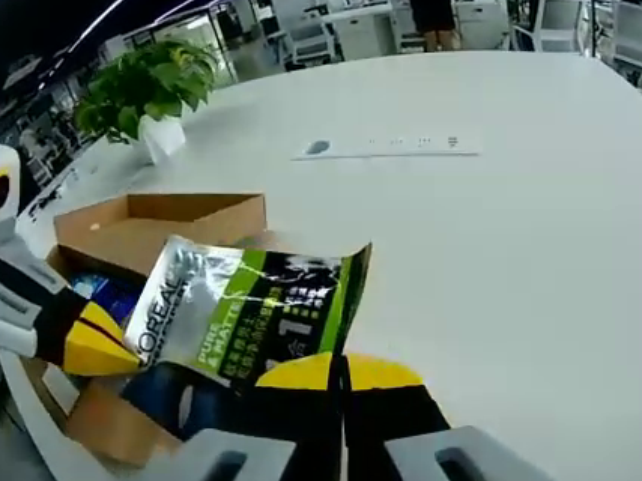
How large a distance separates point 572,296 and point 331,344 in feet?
0.685

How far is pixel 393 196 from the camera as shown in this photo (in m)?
0.356

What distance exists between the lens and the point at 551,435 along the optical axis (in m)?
0.136

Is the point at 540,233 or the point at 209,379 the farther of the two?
the point at 540,233

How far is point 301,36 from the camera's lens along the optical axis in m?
2.771

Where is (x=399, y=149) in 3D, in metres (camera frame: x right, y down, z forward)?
(0.111, -0.129, 0.427)

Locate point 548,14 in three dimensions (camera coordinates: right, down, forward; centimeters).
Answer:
(151.9, -149.9, 129.7)

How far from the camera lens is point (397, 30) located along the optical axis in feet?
8.138

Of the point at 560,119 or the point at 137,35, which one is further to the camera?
the point at 137,35

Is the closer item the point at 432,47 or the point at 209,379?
the point at 209,379

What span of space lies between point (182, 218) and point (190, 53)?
0.468 metres

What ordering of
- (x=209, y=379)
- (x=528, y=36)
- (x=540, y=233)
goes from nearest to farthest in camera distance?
(x=209, y=379) → (x=540, y=233) → (x=528, y=36)

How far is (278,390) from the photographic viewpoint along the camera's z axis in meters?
0.087

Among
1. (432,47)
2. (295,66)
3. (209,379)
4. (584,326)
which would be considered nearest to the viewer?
(209,379)

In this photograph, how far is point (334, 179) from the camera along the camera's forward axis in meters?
0.415

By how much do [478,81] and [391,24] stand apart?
8.949 feet

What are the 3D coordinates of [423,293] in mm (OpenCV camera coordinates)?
(85, 46, 254)

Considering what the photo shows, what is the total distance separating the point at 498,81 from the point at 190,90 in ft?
2.227

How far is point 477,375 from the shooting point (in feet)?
0.621

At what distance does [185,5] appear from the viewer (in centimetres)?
449.6

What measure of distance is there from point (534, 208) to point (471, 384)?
200mm

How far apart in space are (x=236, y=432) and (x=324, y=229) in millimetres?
291

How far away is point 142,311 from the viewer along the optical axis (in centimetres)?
17.6
